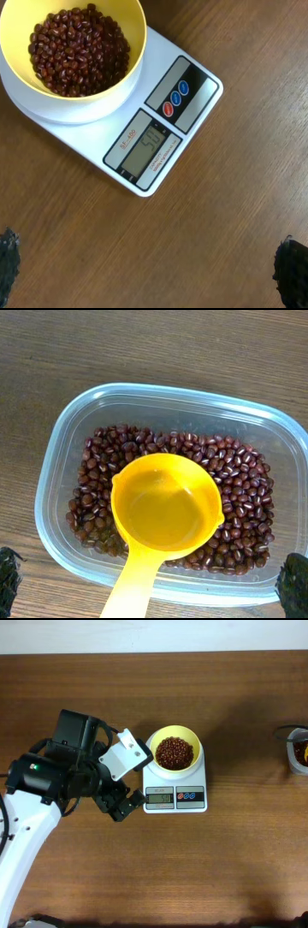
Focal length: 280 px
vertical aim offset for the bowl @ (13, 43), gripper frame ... Up by 0.05 m
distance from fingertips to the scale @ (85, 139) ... 0.20 m
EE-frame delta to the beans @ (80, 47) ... Left by 0.07 m, then up by 0.05 m, then forward by 0.21 m
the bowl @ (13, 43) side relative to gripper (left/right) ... Left
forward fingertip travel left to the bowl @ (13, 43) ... 0.18 m
